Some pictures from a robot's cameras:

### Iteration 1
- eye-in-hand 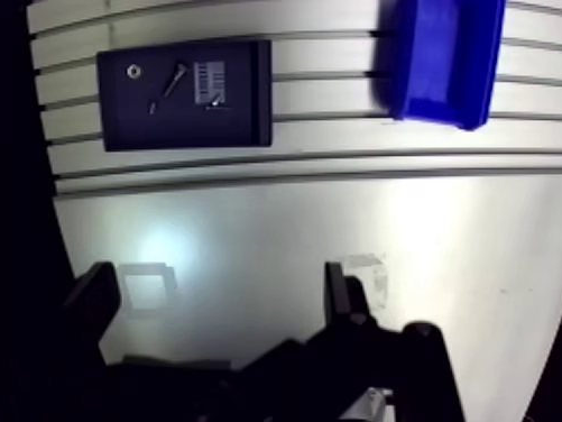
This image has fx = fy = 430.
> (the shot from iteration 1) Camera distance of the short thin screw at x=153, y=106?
About 50 cm.

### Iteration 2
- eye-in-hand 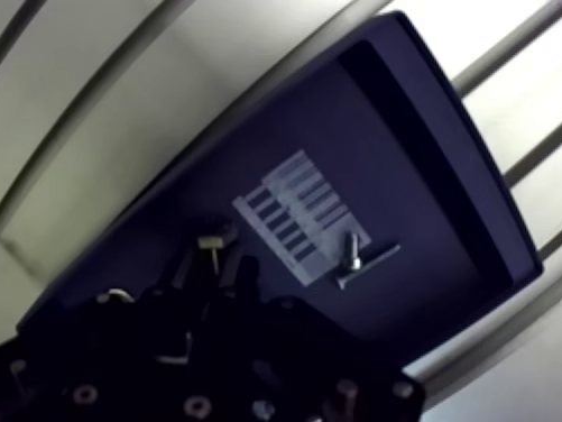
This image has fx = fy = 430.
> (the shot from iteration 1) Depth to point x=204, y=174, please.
Close to 55 cm.
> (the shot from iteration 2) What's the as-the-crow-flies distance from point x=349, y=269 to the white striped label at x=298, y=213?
Best guess: 3 cm.
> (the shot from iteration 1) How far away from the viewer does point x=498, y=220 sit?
The depth is 55 cm.
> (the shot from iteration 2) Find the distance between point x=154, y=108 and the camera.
16 cm, roughly.
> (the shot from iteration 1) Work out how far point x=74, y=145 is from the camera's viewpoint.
The camera is 53 cm from point x=74, y=145.
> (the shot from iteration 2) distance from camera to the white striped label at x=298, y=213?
Its depth is about 17 cm.
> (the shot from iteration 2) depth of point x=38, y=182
That's 18 cm.
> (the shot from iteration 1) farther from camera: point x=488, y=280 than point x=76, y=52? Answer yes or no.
yes
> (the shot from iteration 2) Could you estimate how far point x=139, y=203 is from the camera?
Depth: 17 cm.
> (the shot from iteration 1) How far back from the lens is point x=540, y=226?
55 cm, roughly.
